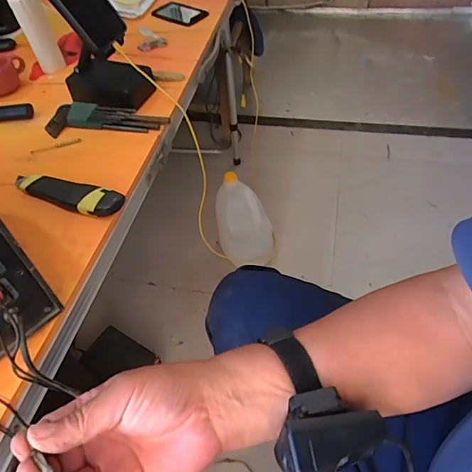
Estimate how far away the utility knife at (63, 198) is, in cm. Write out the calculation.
Edge pixels: (15, 184), (123, 205)
Real size across the line of sight ≈ 13.6 cm
Apparent size = √((123 - 15)² + (205 - 184)²) = 110 px
Focal length ≈ 410 px
Depth = focal length · real size / apparent size = 410 · 13.6 / 110 = 50.7 cm
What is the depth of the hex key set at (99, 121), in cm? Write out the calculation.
Edge pixels: (44, 127), (169, 119)
Real size across the line of sight ≈ 18.6 cm
Apparent size = √((169 - 44)² + (127 - 119)²) = 125 px
Depth = focal length · real size / apparent size = 410 · 18.6 / 125 = 61.0 cm
